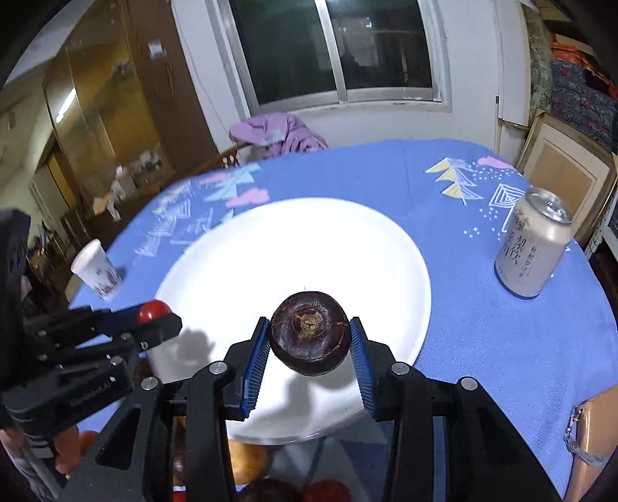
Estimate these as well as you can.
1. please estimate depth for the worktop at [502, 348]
About 5.5 inches.
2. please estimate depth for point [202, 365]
About 7.0 inches.
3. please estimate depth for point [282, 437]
About 4.3 inches.
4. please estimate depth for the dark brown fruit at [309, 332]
About 4.1 inches.
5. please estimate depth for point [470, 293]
About 7.2 inches.
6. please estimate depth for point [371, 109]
About 40.3 inches.
